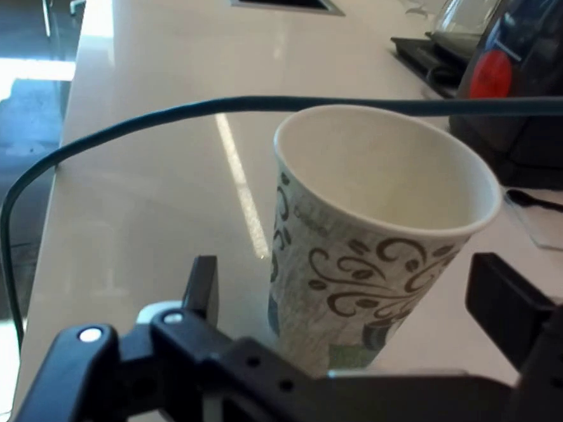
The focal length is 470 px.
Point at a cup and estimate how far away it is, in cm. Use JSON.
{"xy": [389, 190], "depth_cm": 21.0}
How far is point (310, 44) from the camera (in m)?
0.62
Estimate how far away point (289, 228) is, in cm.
17.3
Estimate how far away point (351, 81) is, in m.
0.54
